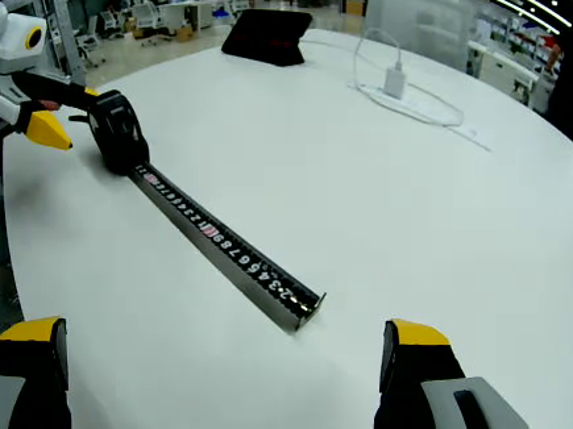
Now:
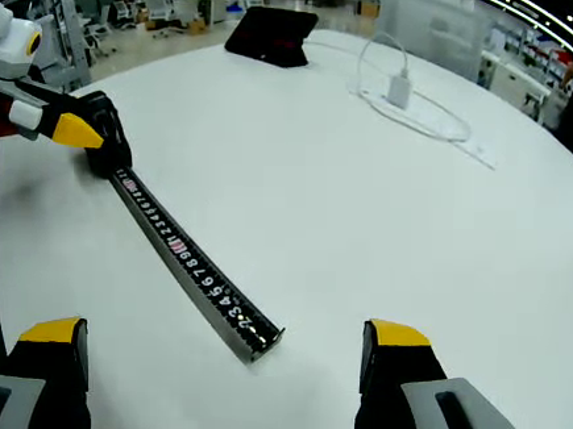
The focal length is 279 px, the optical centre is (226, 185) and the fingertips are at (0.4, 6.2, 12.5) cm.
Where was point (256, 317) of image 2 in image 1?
[295, 288]
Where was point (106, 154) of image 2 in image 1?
[123, 151]
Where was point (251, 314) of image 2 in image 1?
[291, 285]
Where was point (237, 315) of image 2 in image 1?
[277, 288]
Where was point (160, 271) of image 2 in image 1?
[190, 256]
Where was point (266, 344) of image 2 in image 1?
[309, 311]
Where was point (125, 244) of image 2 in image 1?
[151, 234]
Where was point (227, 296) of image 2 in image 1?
[265, 272]
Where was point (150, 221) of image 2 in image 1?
[178, 210]
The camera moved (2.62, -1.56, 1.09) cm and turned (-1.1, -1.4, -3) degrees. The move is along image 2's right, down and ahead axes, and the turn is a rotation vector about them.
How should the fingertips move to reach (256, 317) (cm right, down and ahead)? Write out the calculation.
Match in image 1: (295, 288)
Lens distortion: large, but it has little effect on this depth
With the camera's turn undone = (295, 288) rotated by (1.1, 1.4, 3) degrees = (296, 286)
Shift in x = 296 − 256 = 40 px
Pixels from centre = 296 − 226 = 70 px
Depth = (focal length × move right − pixels from centre × move ahead) ÷ shift = (279 × 2.62 − 70 × 1.09) ÷ 40 = (730.98 − 76.3) ÷ 40 = 654.68 ÷ 40 = 16.4 cm
Right of the camera ≈ 1.9 cm
Down from the camera ≈ 8.5 cm
Offset = (right, down, depth) − fingertips = (1.9, 8.5, 16.4) − (0.4, 6.2, 12.5) = (1.5, 2.3, 3.9) cm
Between the fingers? no
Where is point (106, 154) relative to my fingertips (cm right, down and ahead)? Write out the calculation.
Match in image 1: (123, 151)
Lens distortion: too large to triangulate
Estimated depth ≈ 27.8 cm
Right of the camera ≈ -12.9 cm
Down from the camera ≈ -3.3 cm
Offset = (right, down, depth) − fingertips = (-12.9, -3.3, 27.8) − (0.4, 6.2, 12.5) = (-13.3, -9.5, 15.3) cm
Between the fingers? no
